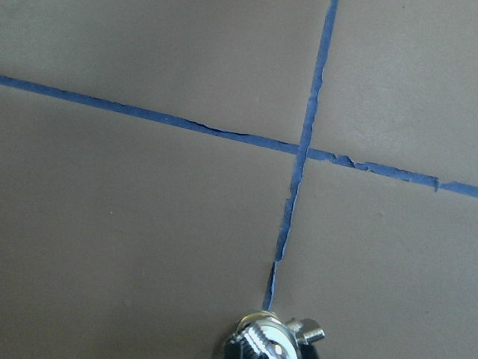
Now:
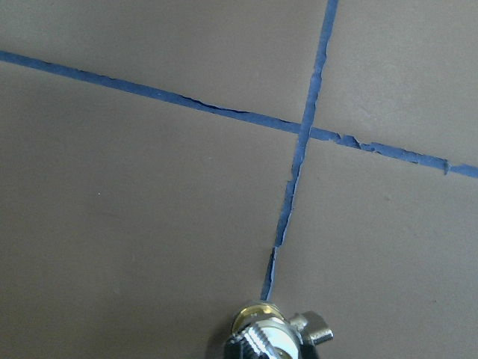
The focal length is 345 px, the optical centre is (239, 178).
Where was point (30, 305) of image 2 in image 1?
[48, 317]
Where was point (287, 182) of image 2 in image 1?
[286, 199]
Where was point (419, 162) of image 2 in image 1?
[411, 180]
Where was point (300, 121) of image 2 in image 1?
[298, 142]
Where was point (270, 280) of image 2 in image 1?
[271, 293]
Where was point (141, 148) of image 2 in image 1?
[150, 169]
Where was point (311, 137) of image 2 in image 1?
[308, 157]
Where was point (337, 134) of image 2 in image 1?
[333, 155]
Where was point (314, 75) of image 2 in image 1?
[310, 99]
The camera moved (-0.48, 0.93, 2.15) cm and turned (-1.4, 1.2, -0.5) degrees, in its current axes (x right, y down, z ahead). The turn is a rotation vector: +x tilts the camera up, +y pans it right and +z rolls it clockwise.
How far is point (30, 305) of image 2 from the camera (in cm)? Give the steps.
Match in image 1: (48, 317)
Lens distortion: small
Without the rotation = (48, 317) rotated by (1.4, -1.2, 0.5) degrees = (39, 307)
Parallax in x = 39 - 30 = 9 px, too small to triangulate
Depth by eye ≈ 27.4 cm
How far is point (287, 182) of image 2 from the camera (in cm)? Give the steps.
Match in image 1: (286, 199)
Lens distortion: small
Without the rotation = (286, 199) rotated by (1.4, -1.2, 0.5) degrees = (278, 191)
Parallax in x = 278 - 287 = -9 px, too small to triangulate
Depth by eye ≈ 29.8 cm
